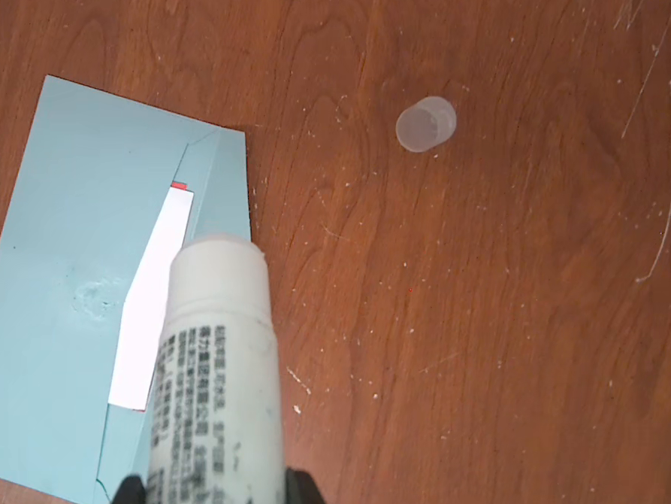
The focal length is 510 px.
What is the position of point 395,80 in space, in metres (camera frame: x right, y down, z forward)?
(0.034, -0.098, 0.318)

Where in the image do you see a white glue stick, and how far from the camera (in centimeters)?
(219, 368), 9.3 centimeters

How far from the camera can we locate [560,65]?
34.1cm

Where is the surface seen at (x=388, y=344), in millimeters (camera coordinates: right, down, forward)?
(28, 50, 320)

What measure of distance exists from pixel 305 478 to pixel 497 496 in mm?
280

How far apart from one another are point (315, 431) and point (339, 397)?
0.91 inches

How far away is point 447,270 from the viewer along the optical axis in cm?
32.7

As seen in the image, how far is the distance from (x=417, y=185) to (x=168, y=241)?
15.2cm

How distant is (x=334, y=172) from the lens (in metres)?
0.310

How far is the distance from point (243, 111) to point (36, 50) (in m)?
0.131

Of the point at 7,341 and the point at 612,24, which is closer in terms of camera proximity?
the point at 7,341

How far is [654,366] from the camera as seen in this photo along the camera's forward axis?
0.356 m

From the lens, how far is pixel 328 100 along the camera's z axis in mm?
309

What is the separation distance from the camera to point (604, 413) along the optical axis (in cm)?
35.0

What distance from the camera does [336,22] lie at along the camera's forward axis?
310 millimetres

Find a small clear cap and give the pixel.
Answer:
(427,123)

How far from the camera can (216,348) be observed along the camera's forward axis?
95 mm

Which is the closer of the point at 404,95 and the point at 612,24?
the point at 404,95

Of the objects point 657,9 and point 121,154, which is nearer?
point 121,154
